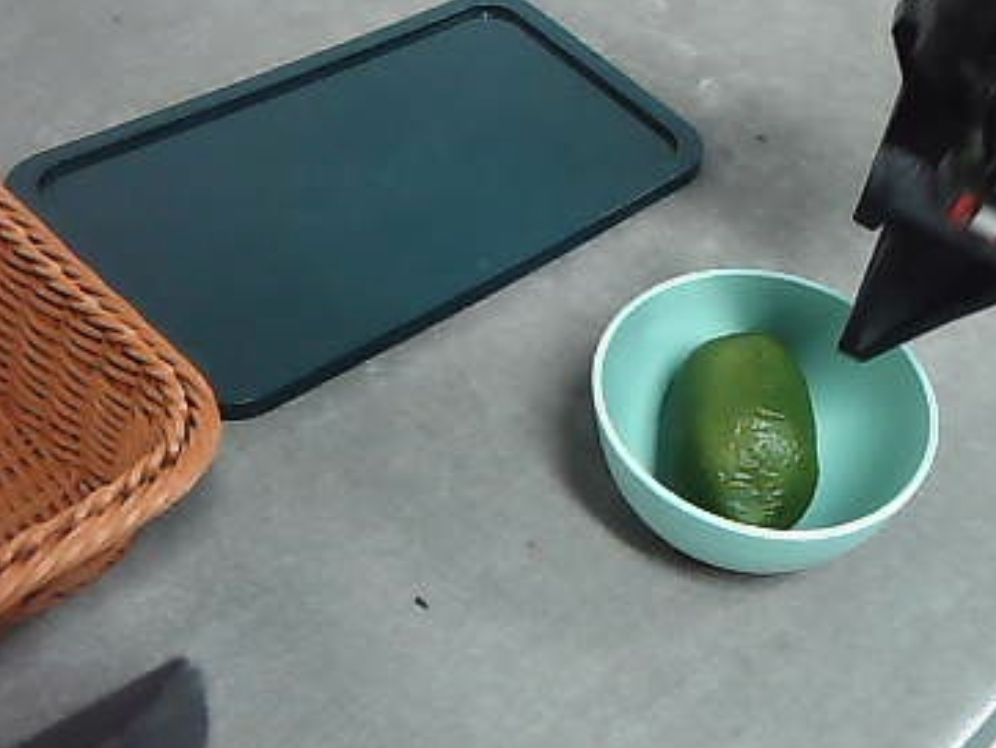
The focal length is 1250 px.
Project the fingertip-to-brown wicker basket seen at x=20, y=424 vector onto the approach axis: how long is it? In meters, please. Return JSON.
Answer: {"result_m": 0.291}
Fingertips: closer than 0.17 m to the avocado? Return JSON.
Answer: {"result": false}
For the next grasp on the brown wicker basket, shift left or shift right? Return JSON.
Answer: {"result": "left"}
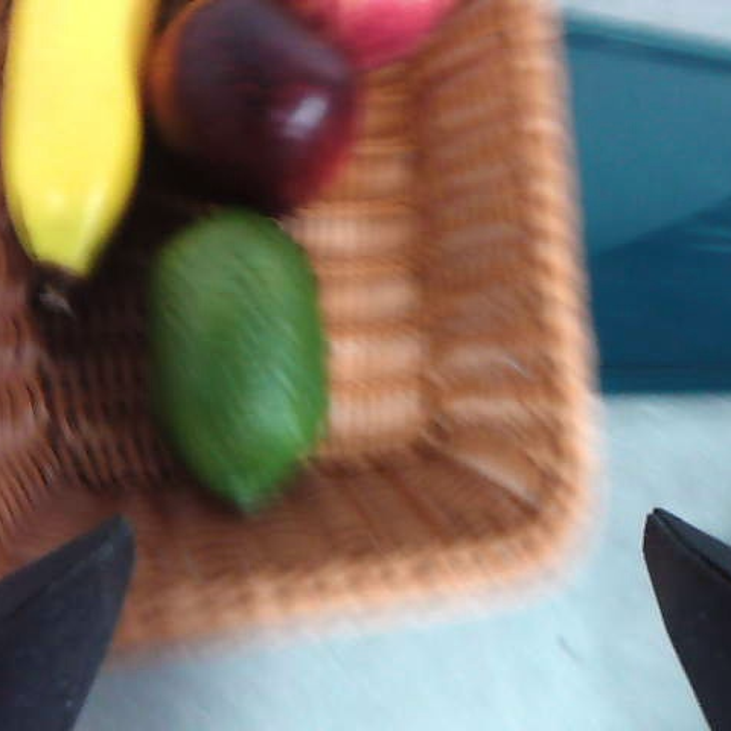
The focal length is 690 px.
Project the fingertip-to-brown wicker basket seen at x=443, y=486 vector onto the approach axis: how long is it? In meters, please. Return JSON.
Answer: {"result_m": 0.101}
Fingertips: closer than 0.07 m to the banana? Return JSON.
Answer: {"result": false}
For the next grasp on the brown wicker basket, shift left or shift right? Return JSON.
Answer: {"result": "right"}
